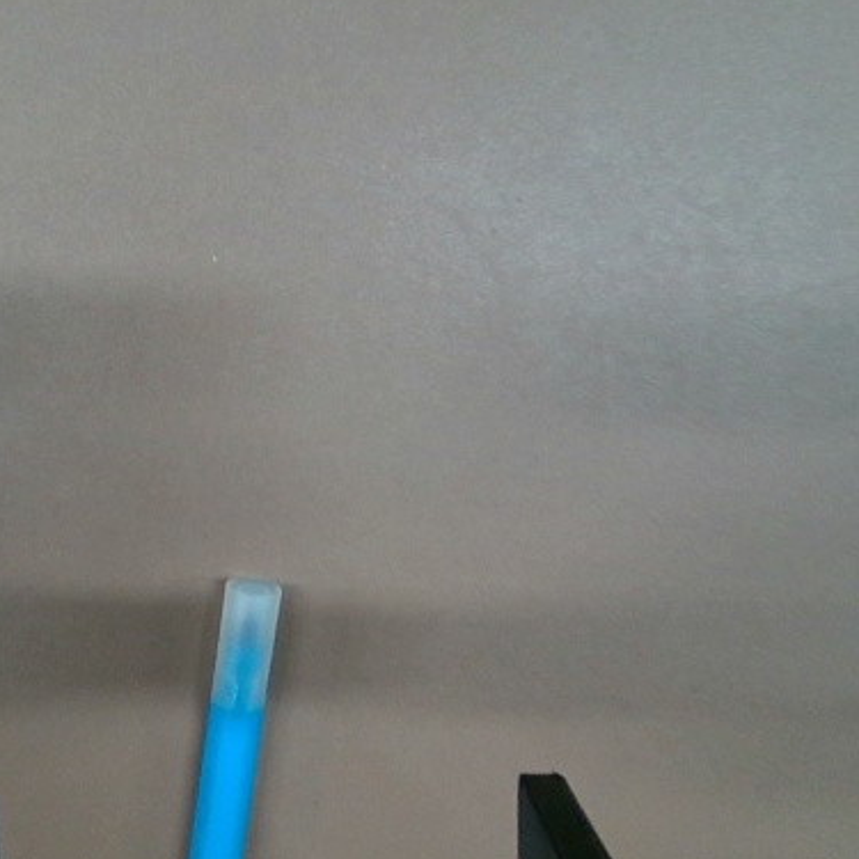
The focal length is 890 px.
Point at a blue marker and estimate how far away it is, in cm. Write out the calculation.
Location: (253, 601)
Opposite edges: (197, 791), (251, 799)
Apparent size = √((251 − 197)² + (799 − 791)²) = 55 px
Physical size ≈ 1.5 cm
Distance = focal length × physical size ÷ apparent size = 890 × 1.5 ÷ 55 = 24.3 cm
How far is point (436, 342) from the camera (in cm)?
23.4
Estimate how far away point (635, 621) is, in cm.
25.4
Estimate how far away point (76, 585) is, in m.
0.242
